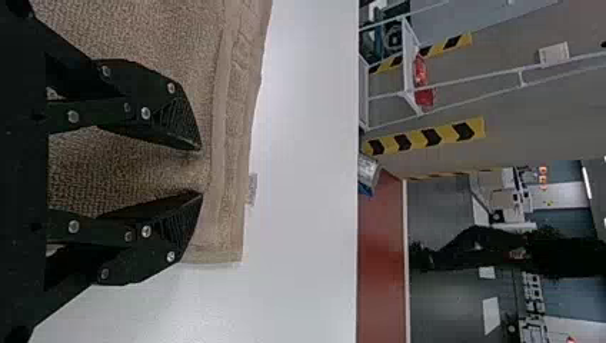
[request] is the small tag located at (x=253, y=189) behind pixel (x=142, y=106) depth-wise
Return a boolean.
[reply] True
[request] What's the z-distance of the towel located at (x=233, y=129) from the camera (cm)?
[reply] 23.9cm
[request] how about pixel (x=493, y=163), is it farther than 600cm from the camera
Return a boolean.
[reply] False
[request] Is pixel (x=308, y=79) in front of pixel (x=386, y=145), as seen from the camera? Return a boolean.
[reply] True
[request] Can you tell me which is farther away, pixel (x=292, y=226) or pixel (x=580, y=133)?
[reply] Pixel (x=580, y=133)
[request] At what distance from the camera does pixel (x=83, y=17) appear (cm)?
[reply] 16.7cm
